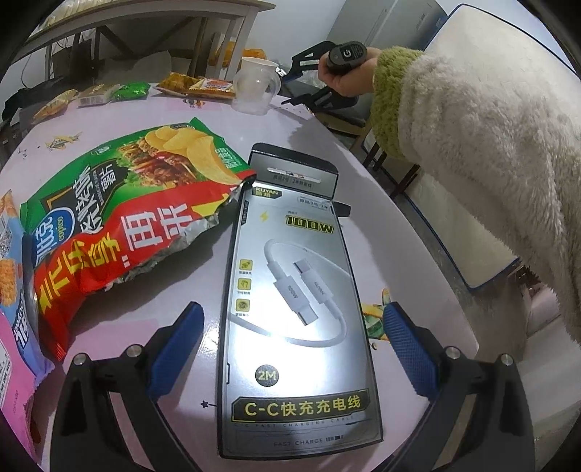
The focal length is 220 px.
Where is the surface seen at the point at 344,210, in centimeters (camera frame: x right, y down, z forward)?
(5.5, -3.5, 22.4)

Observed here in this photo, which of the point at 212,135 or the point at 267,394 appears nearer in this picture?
the point at 267,394

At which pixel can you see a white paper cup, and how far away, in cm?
[258,67], 29.6 cm

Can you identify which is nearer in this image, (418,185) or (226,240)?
(226,240)

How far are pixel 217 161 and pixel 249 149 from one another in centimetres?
11.1

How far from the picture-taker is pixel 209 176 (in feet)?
0.444

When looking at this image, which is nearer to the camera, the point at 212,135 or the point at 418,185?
the point at 212,135

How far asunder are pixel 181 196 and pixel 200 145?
0.057 meters

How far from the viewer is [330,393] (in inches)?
3.42

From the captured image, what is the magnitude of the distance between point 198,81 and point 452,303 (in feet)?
1.760

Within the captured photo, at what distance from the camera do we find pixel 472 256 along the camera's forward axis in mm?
1037

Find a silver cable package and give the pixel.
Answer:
[298,316]

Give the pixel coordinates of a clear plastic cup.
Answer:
(256, 87)

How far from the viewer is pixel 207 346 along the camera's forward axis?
0.111 meters

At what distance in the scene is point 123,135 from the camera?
18.7cm

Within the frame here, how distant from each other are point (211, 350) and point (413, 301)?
0.581 ft

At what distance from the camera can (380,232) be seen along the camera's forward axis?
22.9 centimetres

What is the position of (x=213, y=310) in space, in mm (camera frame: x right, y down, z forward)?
(-46, 40, 125)

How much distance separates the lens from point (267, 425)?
0.073m

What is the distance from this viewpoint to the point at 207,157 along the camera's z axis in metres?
0.145
